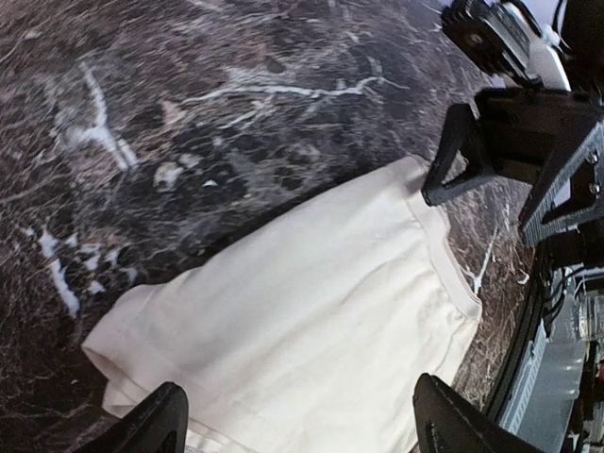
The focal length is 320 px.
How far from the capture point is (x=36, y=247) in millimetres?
109

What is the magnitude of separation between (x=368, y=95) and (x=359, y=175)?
3.19 inches

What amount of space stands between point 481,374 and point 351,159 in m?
0.249

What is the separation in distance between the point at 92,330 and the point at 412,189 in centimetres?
22.3

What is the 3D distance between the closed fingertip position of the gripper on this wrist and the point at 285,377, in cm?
6.2

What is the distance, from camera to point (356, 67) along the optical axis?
0.826 feet

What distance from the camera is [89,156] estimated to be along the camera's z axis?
129 mm

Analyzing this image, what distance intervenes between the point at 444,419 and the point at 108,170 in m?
0.162

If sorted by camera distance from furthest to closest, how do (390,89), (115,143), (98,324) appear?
1. (390,89)
2. (115,143)
3. (98,324)

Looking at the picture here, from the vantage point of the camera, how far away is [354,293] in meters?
0.186

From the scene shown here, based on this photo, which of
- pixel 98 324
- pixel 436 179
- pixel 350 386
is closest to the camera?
pixel 98 324

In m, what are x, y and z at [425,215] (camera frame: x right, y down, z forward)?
(0.101, -0.009, 0.235)

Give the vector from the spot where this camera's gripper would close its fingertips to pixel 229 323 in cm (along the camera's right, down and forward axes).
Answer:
(-3.2, -1.1, 4.9)

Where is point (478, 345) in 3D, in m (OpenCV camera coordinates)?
(0.180, 0.116, 0.268)

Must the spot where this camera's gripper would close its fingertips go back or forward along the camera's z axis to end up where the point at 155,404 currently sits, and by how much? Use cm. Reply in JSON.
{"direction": "back", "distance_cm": 1.8}

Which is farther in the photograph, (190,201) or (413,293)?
(413,293)

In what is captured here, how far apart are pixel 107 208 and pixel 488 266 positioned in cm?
34.7

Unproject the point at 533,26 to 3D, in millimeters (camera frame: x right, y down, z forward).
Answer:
(136, -114, 123)

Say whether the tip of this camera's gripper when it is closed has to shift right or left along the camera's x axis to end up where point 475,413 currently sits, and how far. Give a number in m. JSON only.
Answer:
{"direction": "right", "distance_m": 0.043}

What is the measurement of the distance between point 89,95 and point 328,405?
0.211m

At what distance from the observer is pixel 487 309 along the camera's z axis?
289 millimetres

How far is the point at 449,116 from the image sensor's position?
206 millimetres

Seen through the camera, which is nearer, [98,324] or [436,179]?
[98,324]

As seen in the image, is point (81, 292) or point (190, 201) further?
point (190, 201)

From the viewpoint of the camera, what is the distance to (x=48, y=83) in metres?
0.121

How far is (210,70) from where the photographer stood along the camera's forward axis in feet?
0.574

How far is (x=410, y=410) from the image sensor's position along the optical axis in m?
0.186
